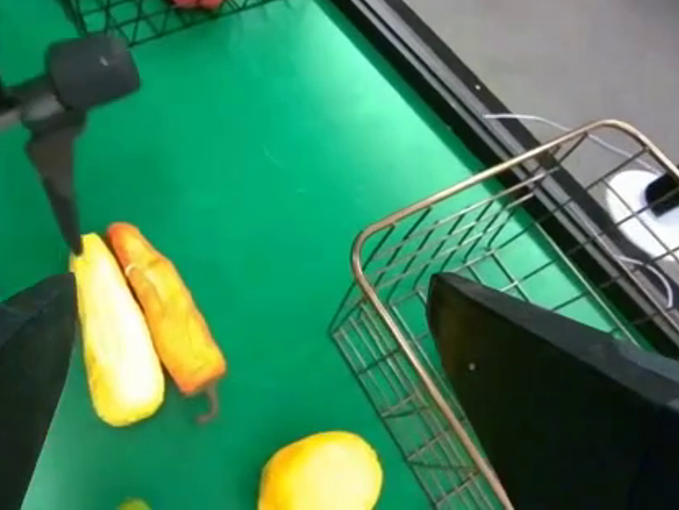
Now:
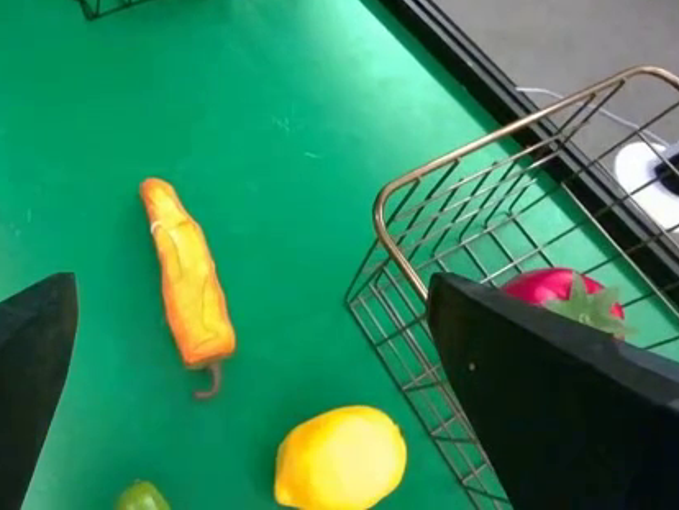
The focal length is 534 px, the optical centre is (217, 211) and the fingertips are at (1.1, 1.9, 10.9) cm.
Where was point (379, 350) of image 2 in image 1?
[361, 378]
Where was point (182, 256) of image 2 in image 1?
[161, 293]
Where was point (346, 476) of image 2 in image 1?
[326, 496]
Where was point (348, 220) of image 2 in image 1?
[332, 255]
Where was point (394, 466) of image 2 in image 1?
[372, 488]
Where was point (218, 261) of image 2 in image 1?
[203, 293]
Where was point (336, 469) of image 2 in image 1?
[318, 488]
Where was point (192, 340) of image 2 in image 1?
[185, 369]
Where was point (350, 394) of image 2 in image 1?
[330, 420]
